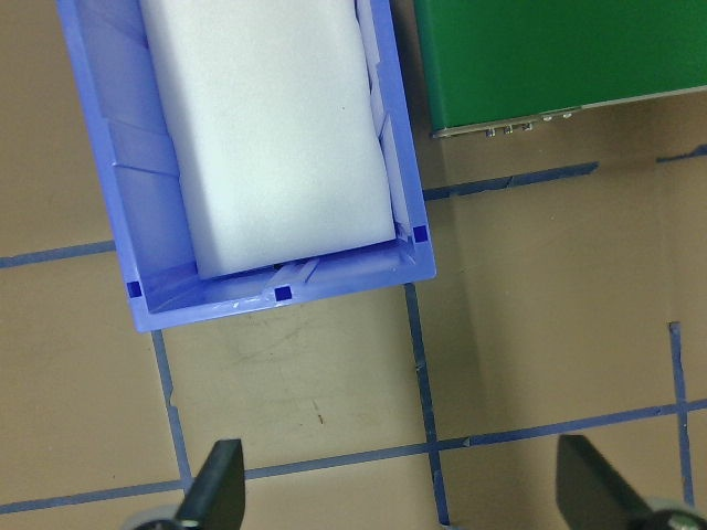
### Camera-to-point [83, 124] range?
Around 0.461 m.

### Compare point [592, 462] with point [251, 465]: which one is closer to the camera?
Point [592, 462].

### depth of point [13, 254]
Around 0.478 m.

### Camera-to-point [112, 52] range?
Around 0.357 m.

